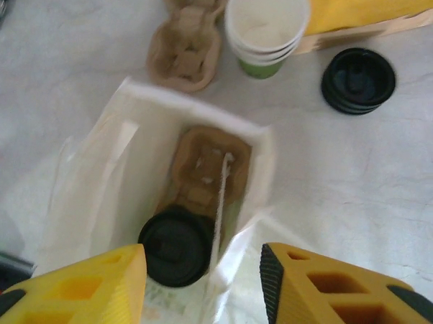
Q: What's the remaining forward stroke to the cardboard carrier at (206,162)?
a: 32.1 cm
b: 16.4 cm
A: a
Q: The cardboard carrier at (206,162) sideways from the fingers: how far?
A: 0.8 cm right
Q: Forward distance along the gripper's pointing direction, fingertips to the takeout coffee at (177,245)?
a: 4.0 cm
b: 35.1 cm
c: 8.3 cm
d: 17.1 cm
A: d
